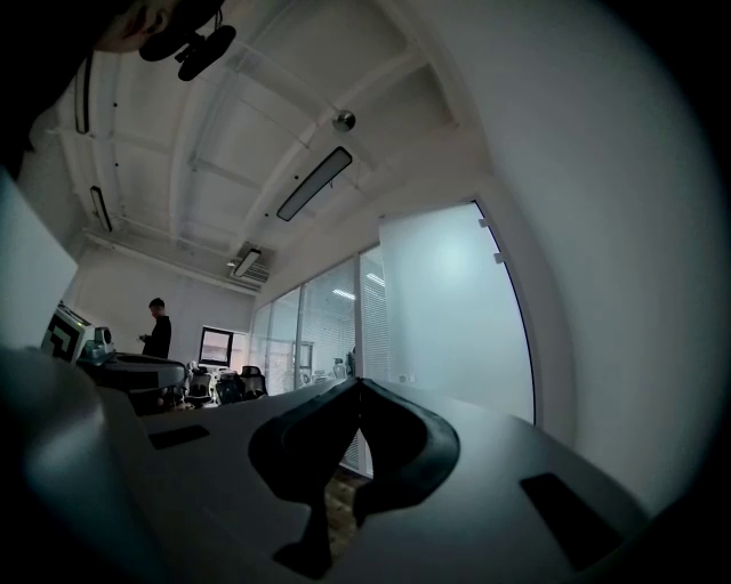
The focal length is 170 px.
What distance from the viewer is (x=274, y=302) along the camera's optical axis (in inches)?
127.39

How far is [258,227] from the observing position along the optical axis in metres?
3.12

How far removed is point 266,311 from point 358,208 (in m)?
2.81

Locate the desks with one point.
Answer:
[135,372]

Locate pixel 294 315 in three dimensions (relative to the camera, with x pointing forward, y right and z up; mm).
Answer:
(2615, -1138, -371)

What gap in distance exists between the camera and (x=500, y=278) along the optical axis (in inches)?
40.17

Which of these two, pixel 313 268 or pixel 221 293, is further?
pixel 221 293

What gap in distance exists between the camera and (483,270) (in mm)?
1101

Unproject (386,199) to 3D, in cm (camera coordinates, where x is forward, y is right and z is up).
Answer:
(197.1, 25.8, 115.2)

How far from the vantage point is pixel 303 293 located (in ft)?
8.51

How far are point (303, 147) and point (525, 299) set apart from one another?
2797 millimetres

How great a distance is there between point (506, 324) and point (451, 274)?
1.682 feet

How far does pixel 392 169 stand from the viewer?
2069mm

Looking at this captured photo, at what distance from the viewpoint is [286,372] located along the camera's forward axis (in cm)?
236.3

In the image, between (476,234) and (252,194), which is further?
(252,194)

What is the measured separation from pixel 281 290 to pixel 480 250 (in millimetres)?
3220

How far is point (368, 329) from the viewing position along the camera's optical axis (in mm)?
1651

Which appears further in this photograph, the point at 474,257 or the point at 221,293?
the point at 221,293
